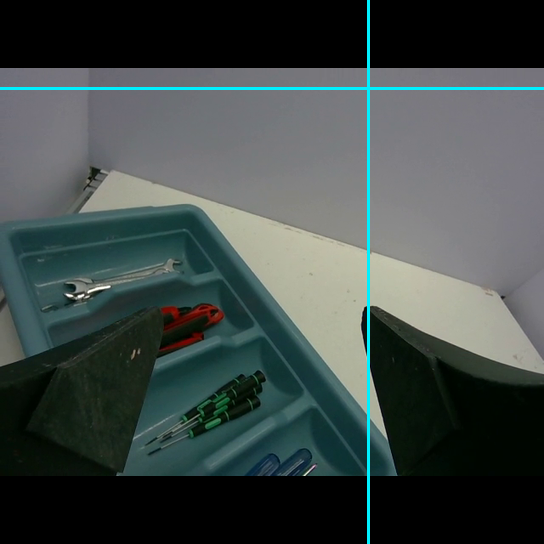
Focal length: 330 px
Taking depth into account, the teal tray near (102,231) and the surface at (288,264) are 36.4 cm apart.
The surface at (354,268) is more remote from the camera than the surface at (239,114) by 14.4 cm.
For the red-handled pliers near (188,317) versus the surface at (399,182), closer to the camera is the red-handled pliers near (188,317).
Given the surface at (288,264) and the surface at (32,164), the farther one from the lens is the surface at (288,264).
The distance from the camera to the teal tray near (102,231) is 47.8 cm.
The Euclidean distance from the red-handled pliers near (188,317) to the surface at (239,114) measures 41.6 cm.
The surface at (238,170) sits 72.3 cm from the camera.
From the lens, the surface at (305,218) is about 80.7 cm away.
